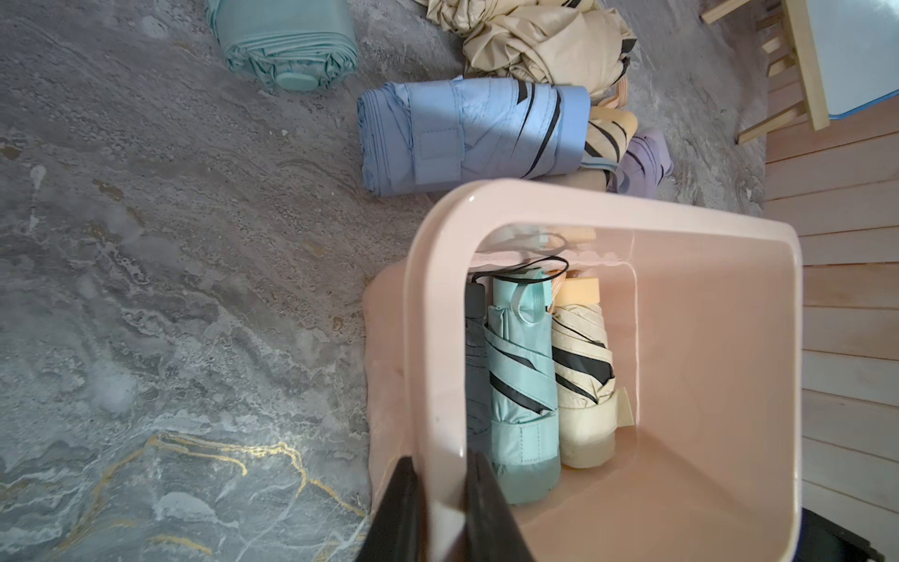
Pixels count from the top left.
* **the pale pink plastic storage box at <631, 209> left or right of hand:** right
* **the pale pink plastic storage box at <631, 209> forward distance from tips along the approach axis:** 2 inches
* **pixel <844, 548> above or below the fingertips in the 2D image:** below
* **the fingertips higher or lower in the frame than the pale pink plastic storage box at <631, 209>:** lower
